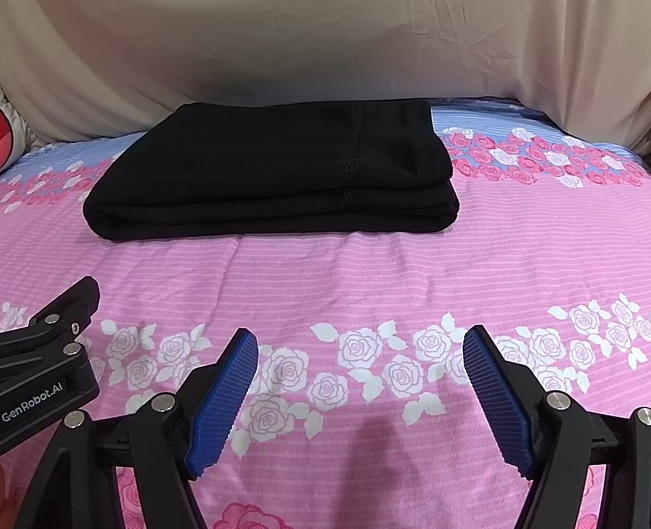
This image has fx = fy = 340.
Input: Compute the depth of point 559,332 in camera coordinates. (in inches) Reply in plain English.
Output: Along the camera's viewing axis, point 559,332 is 6.4 inches out.
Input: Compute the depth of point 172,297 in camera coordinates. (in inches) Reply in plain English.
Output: Along the camera's viewing axis, point 172,297 is 8.1 inches out.
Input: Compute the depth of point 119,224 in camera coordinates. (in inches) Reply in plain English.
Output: Along the camera's viewing axis, point 119,224 is 9.7 inches out.
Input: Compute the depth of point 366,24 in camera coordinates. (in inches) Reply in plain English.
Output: Along the camera's viewing axis, point 366,24 is 12.0 inches out.
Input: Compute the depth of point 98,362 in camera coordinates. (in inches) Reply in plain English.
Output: Along the camera's viewing axis, point 98,362 is 6.5 inches out.
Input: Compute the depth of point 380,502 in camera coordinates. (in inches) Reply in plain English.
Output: Along the camera's viewing axis, point 380,502 is 4.4 inches out.
